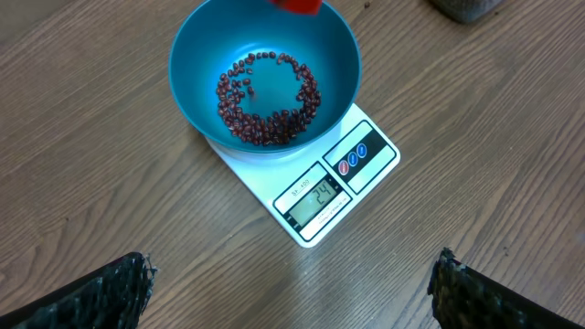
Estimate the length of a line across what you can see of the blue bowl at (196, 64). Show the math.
Actual span ≈ 16.2 cm
Edges: (169, 76), (360, 76)
Apparent span = 360 - 169 = 191 px
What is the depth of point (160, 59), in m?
0.368
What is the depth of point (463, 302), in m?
0.080
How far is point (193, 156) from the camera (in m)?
0.336
